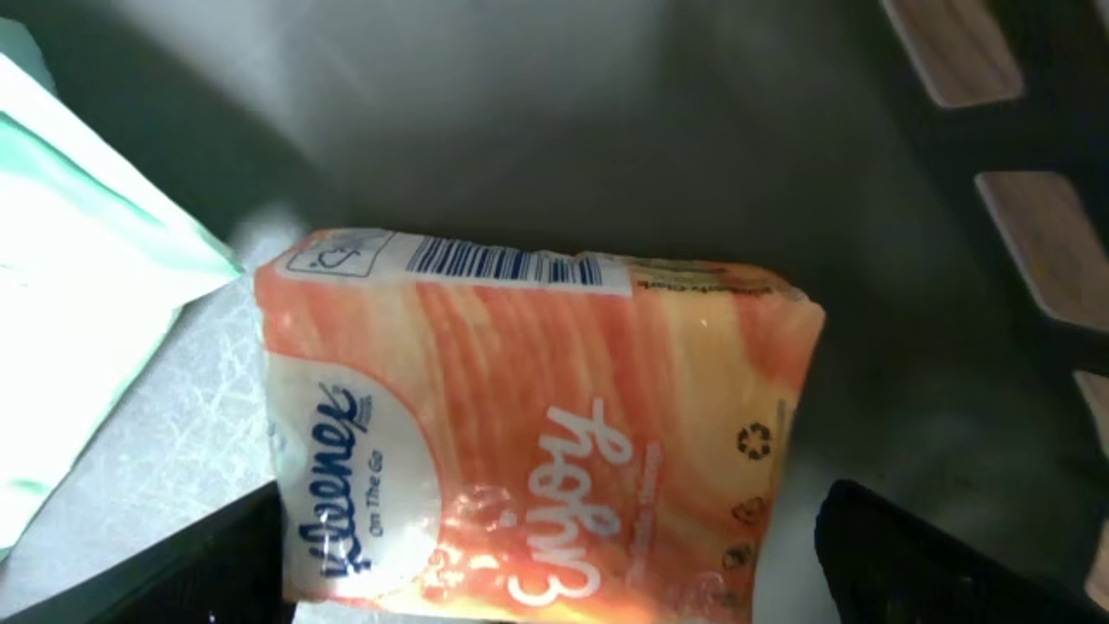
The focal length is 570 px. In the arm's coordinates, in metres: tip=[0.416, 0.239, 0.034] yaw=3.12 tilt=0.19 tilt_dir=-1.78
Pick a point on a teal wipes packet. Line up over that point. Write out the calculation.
Teal wipes packet: pixel (110, 259)
Where the gripper would land: (552, 511)
Offset right in the image ~ -0.061 m
Offset up in the image ~ 0.045 m
Image right, in the arm's axes = (cos(yaw), sin(yaw)) = (cos(3.12), sin(3.12)) = (-1.000, 0.022)
Image up, in the arm's axes = (-sin(yaw), cos(yaw)) = (-0.022, -1.000)
Move = offset right * image right + offset up * image up = -0.061 * (-1.000, 0.022) + 0.045 * (-0.022, -1.000) = (0.060, -0.046) m
Target = tip + move = (0.416, 0.239) + (0.060, -0.046) = (0.476, 0.193) m
Distance to move = sqrt(0.060**2 + (-0.046)**2) = 0.076 m
Lined up before moving (within 0.02 m)? 0.076 >= 0.02, so no
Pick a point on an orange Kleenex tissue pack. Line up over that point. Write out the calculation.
Orange Kleenex tissue pack: pixel (532, 399)
Where the gripper would land: (552, 511)
Offset right in the image ~ -0.003 m
Offset up in the image ~ 0.028 m
Image right, in the arm's axes = (cos(yaw), sin(yaw)) = (cos(3.12), sin(3.12)) = (-1.000, 0.022)
Image up, in the arm's axes = (-sin(yaw), cos(yaw)) = (-0.022, -1.000)
Move = offset right * image right + offset up * image up = -0.003 * (-1.000, 0.022) + 0.028 * (-0.022, -1.000) = (0.002, -0.028) m
Target = tip + move = (0.416, 0.239) + (0.002, -0.028) = (0.418, 0.211) m
Distance to move = sqrt(0.002**2 + (-0.028)**2) = 0.028 m
Lined up before moving (within 0.02 m)? 0.028 >= 0.02, so no
